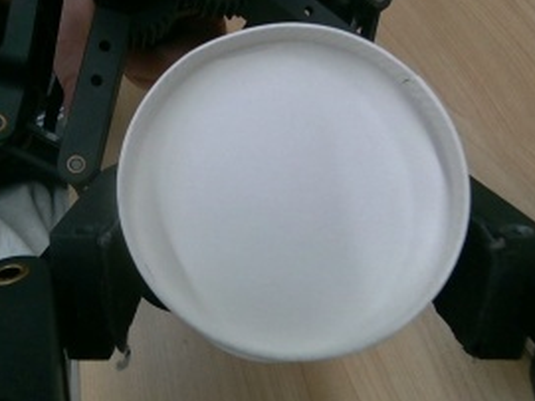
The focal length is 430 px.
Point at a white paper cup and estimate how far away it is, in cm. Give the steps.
Pixel: (294, 173)
Edge pixels: (122, 226), (462, 158)
Apparent span = sqrt((462 - 122)**2 + (226 - 158)**2) = 347 px
Real span ~ 5.9 cm
Depth = focal length * real span / apparent span = 430 * 5.9 / 347 = 7.3 cm
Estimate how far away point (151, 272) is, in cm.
7.1
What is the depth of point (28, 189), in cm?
32.6
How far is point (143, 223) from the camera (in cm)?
7.4
